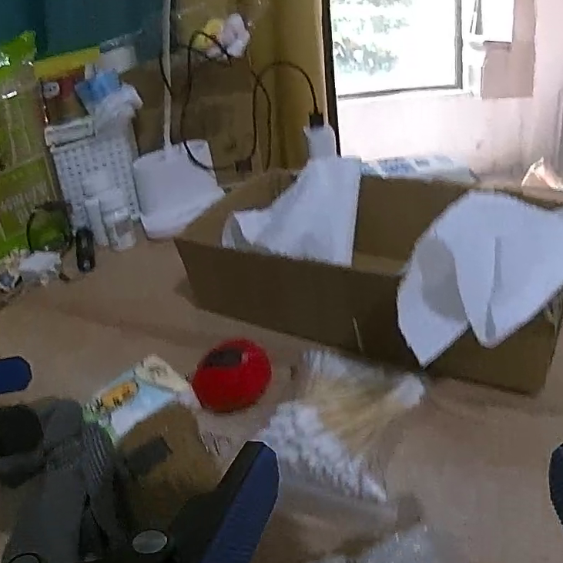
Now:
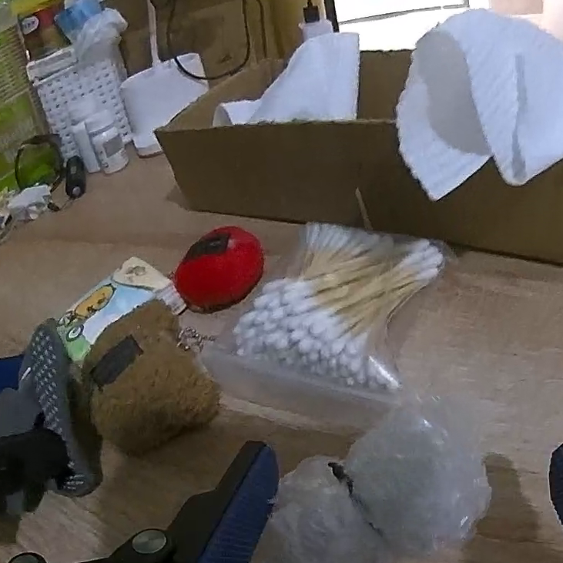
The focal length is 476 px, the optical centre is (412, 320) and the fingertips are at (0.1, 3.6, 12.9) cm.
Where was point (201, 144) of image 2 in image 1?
[217, 259]
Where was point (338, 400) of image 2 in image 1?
[338, 506]
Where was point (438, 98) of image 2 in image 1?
[430, 281]
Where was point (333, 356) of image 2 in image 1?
[335, 473]
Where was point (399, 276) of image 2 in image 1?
[389, 406]
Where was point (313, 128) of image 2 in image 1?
[321, 269]
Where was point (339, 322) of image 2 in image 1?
[340, 445]
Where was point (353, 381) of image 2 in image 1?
[350, 493]
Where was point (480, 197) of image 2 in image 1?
[458, 346]
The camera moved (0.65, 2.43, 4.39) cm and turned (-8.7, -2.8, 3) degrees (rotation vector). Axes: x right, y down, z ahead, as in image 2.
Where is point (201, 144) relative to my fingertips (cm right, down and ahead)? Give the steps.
Same point in image 1: (217, 259)
Lens distortion: too large to triangulate
Depth by eye ≈ 24.2 cm
Right of the camera ≈ -12.2 cm
Down from the camera ≈ -10.2 cm
Offset = (right, down, depth) − fingertips = (-12.2, -10.2, 24.2) − (0.1, 3.6, 12.9) = (-12.3, -13.8, 11.3) cm
If I closed now, would that point be between the fingertips? no
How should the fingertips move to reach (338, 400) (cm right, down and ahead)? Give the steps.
Same point in image 1: (338, 506)
Lens distortion: too large to triangulate
Depth by eye ≈ 16.4 cm
Right of the camera = (x − centre x) × depth / focal length = (338 − 412) × 16.4 / 476 = -2.5 cm
Down from the camera = (y − centre y) × depth / focal length = (400 − 320) × 16.4 / 476 = 2.8 cm
Offset = (right, down, depth) − fingertips = (-2.5, 2.8, 16.4) − (0.1, 3.6, 12.9) = (-2.6, -0.8, 3.5) cm
If I closed now, would that point be between the fingertips? no
